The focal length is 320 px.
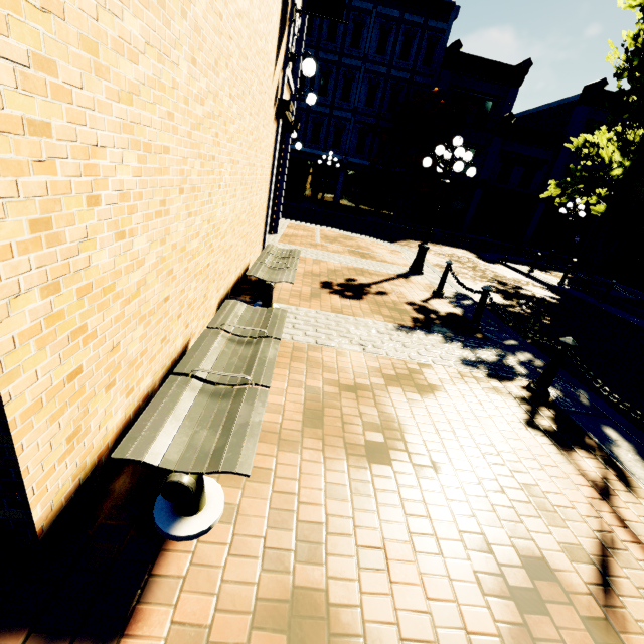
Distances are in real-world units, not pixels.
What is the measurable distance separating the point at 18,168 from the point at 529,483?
398 cm

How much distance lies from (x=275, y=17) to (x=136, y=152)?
5.00 m

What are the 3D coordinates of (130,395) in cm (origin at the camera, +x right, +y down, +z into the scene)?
(-143, 55, 240)

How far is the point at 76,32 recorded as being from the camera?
1.35m

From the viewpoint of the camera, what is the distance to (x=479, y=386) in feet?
14.1

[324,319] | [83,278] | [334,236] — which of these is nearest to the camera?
[83,278]

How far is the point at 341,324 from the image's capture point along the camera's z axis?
521cm

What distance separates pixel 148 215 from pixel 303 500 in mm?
2272

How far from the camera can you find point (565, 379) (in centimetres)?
493

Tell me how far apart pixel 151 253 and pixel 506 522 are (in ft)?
11.0

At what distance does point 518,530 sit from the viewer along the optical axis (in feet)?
7.98

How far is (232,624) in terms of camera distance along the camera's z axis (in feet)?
5.33

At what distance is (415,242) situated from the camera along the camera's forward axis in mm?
17609

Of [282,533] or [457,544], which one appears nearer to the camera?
[282,533]

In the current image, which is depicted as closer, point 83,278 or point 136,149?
point 83,278

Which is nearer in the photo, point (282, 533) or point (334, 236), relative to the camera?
point (282, 533)

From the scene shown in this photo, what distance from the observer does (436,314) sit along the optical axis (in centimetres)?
668

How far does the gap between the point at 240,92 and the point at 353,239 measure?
964cm

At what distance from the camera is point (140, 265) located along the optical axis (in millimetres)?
2217

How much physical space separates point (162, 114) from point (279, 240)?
8217mm

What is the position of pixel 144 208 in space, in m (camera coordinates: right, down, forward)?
(-1.18, -0.75, 2.14)

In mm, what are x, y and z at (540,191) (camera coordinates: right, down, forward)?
(16960, -10098, 24953)

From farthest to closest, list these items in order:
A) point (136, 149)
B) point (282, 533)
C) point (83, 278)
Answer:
point (282, 533)
point (136, 149)
point (83, 278)
